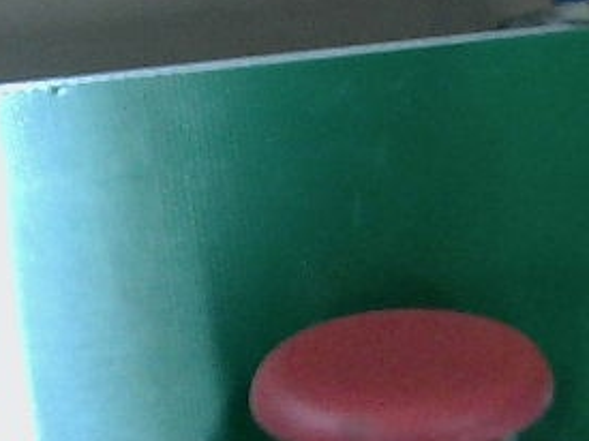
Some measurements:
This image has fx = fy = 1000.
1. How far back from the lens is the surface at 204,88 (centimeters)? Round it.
Its depth is about 15 cm.
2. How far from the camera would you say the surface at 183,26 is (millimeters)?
The depth is 217 mm.
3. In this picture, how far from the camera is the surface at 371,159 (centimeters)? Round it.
Roughly 15 cm.
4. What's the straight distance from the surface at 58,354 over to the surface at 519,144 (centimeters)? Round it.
Estimated: 8 cm.
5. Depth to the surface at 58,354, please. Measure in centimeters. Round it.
The surface at 58,354 sits about 16 cm away.
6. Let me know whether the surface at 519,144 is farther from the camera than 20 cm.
No
